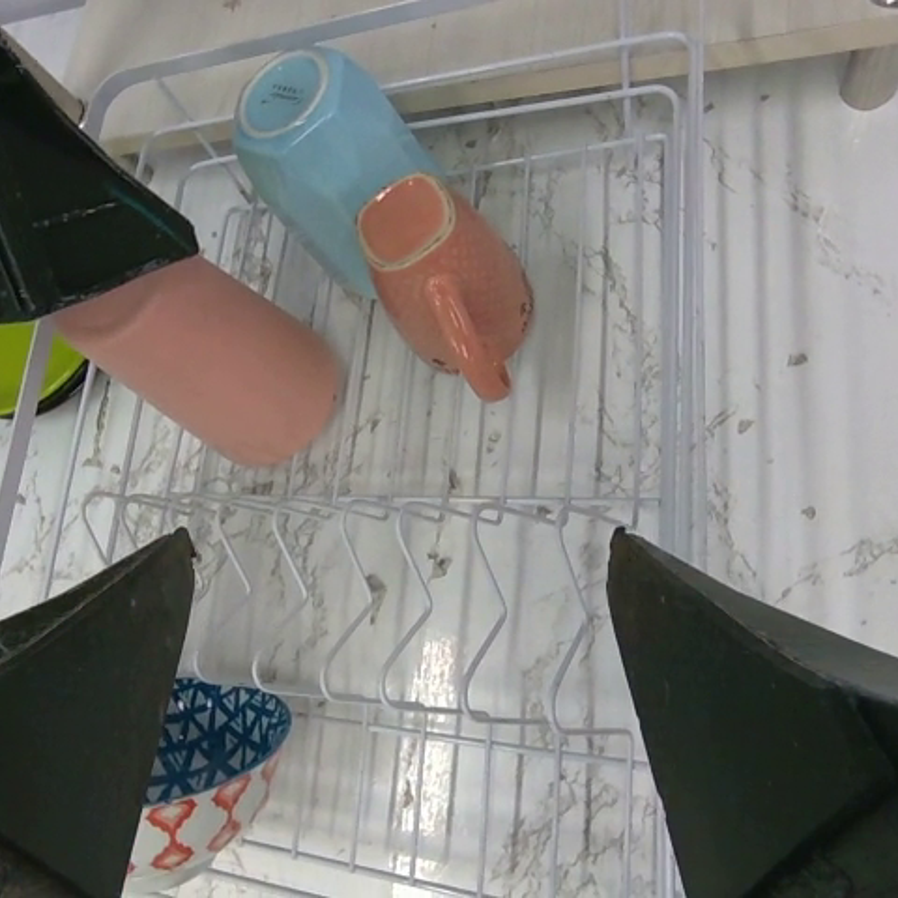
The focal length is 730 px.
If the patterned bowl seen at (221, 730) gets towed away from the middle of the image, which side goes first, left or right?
left
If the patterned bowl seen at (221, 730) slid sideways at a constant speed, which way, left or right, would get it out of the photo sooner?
left
